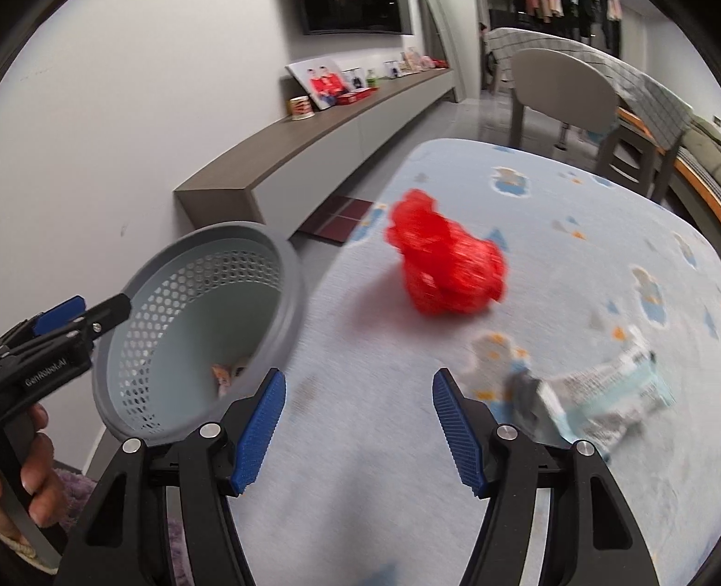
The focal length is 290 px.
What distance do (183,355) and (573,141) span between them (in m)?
2.864

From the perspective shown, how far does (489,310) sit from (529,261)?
0.080 meters

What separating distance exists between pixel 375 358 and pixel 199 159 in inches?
32.42

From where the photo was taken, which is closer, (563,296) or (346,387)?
(346,387)

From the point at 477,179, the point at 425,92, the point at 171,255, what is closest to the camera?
the point at 171,255

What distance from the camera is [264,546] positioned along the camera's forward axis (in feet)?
0.376

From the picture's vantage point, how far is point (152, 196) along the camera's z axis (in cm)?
58.5

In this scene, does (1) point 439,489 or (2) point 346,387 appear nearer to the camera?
(1) point 439,489

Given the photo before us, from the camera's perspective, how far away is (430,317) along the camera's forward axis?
21.2 centimetres

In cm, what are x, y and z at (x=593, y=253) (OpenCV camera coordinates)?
(25.7, -4.8, 23.5)

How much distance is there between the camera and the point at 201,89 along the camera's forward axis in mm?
580

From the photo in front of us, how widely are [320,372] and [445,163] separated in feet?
1.124

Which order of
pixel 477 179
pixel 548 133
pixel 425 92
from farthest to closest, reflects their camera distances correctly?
pixel 548 133
pixel 425 92
pixel 477 179

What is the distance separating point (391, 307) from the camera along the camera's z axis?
0.729ft

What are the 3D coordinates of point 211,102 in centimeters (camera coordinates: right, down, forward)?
(-44.7, -58.7, 63.5)

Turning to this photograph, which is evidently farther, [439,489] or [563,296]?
[563,296]

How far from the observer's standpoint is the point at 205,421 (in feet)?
0.507

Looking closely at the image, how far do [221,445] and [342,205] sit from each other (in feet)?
3.634

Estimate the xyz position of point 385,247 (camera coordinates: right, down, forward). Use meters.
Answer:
(0.024, -0.043, 0.268)

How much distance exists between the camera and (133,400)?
0.742 feet

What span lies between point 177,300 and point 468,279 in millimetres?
360

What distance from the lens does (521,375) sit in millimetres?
159

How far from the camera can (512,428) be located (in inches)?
2.79
